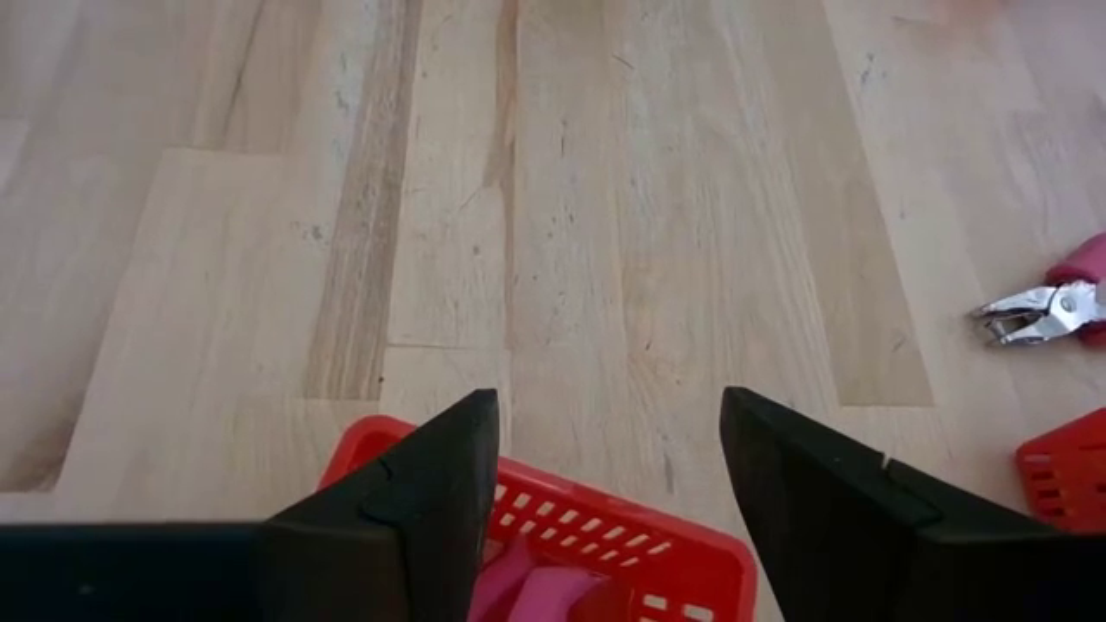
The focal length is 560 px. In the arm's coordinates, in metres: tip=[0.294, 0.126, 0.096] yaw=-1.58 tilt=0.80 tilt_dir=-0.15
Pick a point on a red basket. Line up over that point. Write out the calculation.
Red basket: pixel (571, 529)
Going straight down, the gripper lands at: (544, 481)
Offset right in the picture ≈ 0.004 m
Offset up in the picture ≈ -0.018 m
Picture right, in the arm's axes = (cos(yaw), sin(yaw)) = (cos(-1.58), sin(-1.58)) = (-0.009, -1.000)
Picture up, in the arm's axes = (-sin(yaw), cos(yaw)) = (1.000, -0.009)
Move = offset right · picture right + offset up · picture up = 0.004 · (-0.009, -1.000) + (-0.018) · (1.000, -0.009) = (-0.018, -0.004) m
New position = tip + move = (0.294, 0.126) + (-0.018, -0.004) = (0.276, 0.122) m
Length of the move = √((-0.018)² + (-0.004)²) = 0.018 m
Lined up already (within 0.02 m)? 0.018 < 0.02, so yes
